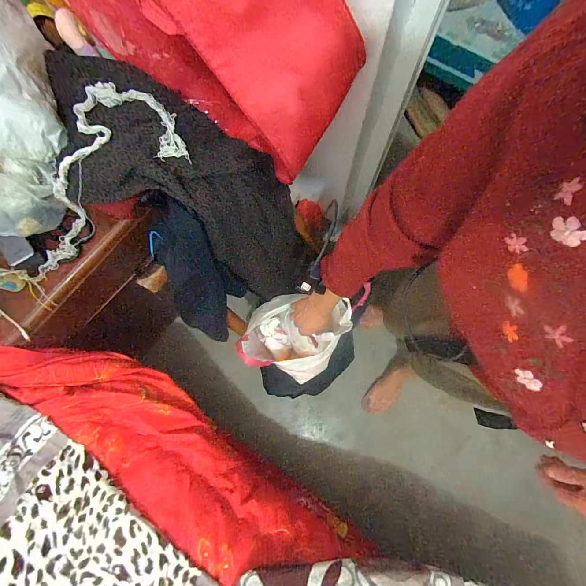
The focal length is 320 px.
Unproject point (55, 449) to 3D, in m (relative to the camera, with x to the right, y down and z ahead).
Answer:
(-0.501, 0.330, 0.675)

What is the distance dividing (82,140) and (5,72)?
0.14 m

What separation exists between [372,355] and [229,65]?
1.04 m

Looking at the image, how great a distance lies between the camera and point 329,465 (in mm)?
1057

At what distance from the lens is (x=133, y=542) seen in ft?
2.01

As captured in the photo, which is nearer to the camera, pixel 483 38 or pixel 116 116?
pixel 116 116

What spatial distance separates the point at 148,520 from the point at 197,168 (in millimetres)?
708

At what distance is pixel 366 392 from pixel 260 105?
1.01 m

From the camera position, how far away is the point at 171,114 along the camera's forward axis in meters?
0.59

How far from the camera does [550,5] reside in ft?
3.06

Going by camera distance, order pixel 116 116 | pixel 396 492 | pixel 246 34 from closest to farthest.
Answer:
pixel 246 34 < pixel 116 116 < pixel 396 492

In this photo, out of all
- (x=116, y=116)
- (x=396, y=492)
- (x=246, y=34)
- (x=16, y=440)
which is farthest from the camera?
(x=396, y=492)

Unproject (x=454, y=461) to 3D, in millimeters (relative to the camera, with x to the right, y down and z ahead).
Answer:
(547, 571, 1082)

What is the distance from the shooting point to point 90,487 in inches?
25.70

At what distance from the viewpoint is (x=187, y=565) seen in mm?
605

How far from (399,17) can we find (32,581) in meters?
1.25

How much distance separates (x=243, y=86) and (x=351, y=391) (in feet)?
3.36

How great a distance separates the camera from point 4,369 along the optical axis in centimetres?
68.7

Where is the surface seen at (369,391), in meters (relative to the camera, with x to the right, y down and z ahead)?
(0.291, 0.373, 1.209)

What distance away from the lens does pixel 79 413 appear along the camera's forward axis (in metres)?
0.71

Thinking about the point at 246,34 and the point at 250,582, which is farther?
the point at 250,582

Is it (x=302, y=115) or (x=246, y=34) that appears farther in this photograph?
(x=302, y=115)

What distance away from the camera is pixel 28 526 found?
2.061 ft
